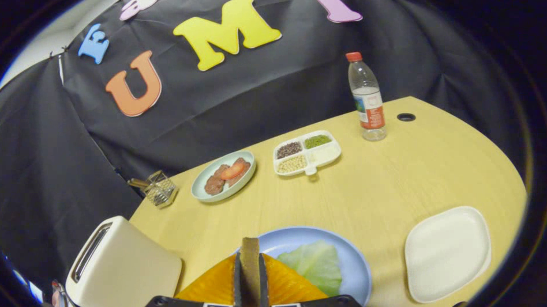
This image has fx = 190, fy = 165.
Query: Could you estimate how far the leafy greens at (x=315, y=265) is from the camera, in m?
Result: 0.176 meters.
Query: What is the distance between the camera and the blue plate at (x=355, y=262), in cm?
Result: 16.8 centimeters.
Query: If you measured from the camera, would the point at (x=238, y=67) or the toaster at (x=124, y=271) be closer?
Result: The toaster at (x=124, y=271).
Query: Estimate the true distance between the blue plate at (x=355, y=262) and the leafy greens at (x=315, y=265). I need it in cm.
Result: 4.9 centimeters.
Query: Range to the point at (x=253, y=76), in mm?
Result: 657 millimeters.
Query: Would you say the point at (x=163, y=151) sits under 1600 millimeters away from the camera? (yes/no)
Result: Yes.
